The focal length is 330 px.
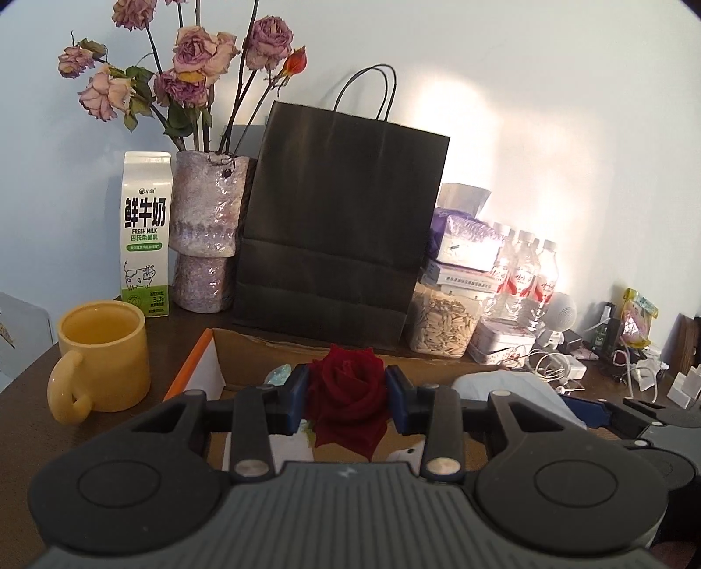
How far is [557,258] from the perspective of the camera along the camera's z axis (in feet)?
1.96

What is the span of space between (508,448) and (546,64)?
740 mm

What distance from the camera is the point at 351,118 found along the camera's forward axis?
0.41 metres

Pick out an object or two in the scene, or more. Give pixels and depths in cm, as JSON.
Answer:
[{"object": "black paper bag", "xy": [342, 228], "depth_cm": 44.7}, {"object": "yellow mug", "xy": [102, 355], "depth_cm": 21.6}, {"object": "open cardboard box", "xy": [246, 355], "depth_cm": 31.2}, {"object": "dark red rose", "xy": [345, 394], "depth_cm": 13.6}, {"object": "milk carton", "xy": [145, 236], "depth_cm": 37.5}]

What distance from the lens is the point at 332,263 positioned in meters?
0.46

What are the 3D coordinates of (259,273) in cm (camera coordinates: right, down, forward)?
(-12.8, -2.6, 45.9)

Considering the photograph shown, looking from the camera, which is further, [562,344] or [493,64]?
[562,344]

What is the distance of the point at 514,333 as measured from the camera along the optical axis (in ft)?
1.63

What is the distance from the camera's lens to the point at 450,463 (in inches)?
2.37

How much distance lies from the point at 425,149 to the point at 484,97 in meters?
0.23

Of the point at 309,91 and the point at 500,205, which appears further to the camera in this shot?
the point at 500,205

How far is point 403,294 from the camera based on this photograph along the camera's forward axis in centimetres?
47.2

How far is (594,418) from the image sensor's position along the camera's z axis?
0.532 feet

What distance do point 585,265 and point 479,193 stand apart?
1.330 feet

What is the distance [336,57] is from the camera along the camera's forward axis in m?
0.45

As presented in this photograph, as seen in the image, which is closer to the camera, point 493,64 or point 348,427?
point 348,427

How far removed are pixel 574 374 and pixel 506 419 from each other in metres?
0.58

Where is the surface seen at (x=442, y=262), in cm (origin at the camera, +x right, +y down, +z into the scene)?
(13.2, -4.1, 44.2)
